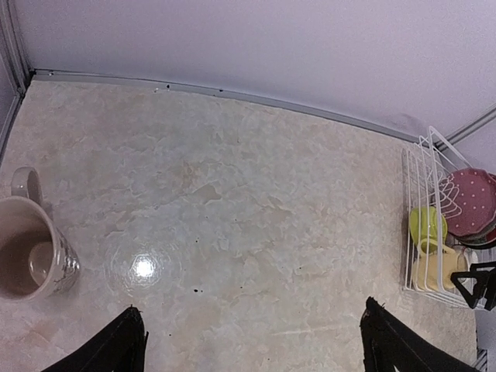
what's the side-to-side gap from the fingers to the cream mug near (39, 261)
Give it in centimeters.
26.7 to the left
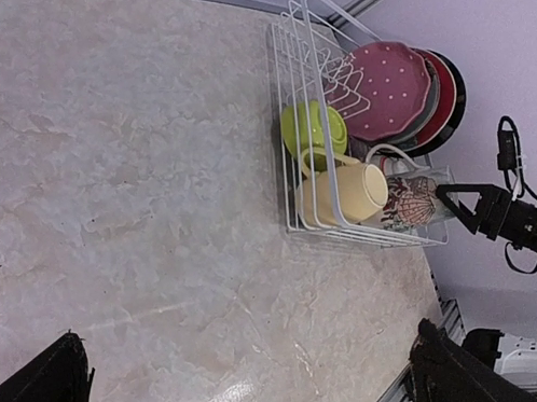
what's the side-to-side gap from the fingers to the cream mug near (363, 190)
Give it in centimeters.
14.3 to the right
